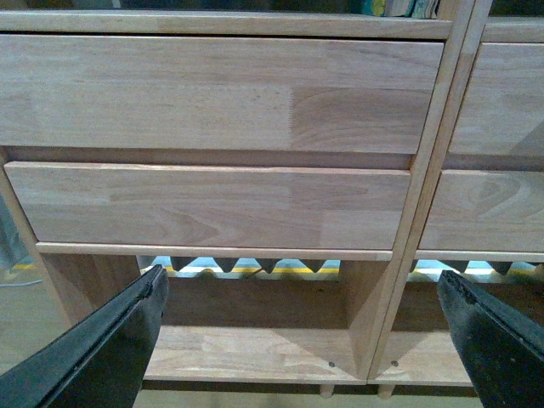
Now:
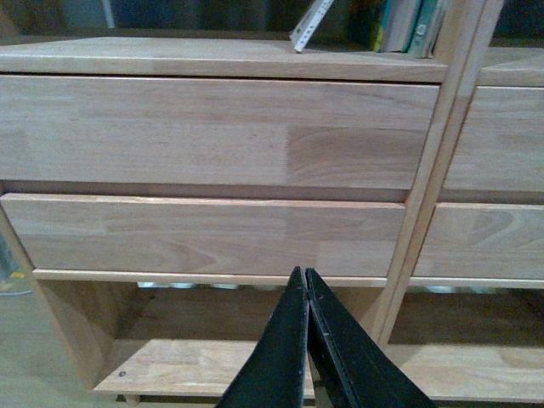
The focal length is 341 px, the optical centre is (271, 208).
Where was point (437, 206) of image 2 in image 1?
[442, 172]
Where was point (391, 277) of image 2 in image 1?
[396, 250]
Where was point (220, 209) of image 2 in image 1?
[224, 176]
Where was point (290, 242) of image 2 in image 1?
[294, 212]
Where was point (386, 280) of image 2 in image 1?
[391, 254]
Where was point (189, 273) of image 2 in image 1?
[192, 246]
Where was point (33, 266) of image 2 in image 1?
[36, 239]
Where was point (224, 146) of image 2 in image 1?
[229, 108]
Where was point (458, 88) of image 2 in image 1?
[463, 45]
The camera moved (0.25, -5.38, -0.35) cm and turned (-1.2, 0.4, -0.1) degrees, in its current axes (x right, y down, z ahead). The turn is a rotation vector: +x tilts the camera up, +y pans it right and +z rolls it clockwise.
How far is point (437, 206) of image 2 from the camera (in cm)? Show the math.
Match in image 1: (442, 172)
Lens distortion: small
With the camera's turn undone = (442, 172) rotated by (1.2, -0.4, 0.1) degrees = (440, 165)
Parallax in y = 165 − 206 = -41 px
Pixels from centre = 165 − 208 = -43 px
Depth = (focal length × move down − pixels from centre × move ahead) / parallax = (341 × (-5.38) − (-43) × (-0.35)) / (-41) = (-1834.58 − 15.05) / (-41) = -1849.63 / (-41) = 45.1 cm
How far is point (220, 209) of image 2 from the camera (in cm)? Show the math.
Match in image 1: (224, 176)
Lens distortion: small
With the camera's turn undone = (224, 176) rotated by (1.2, -0.4, 0.1) degrees = (222, 169)
Parallax in y = 169 − 209 = -40 px
Pixels from centre = 169 − 208 = -39 px
Depth = (focal length × move down − pixels from centre × move ahead) / parallax = (341 × (-5.38) − (-39) × (-0.35)) / (-40) = (-1834.58 − 13.65) / (-40) = -1848.23 / (-40) = 46.2 cm
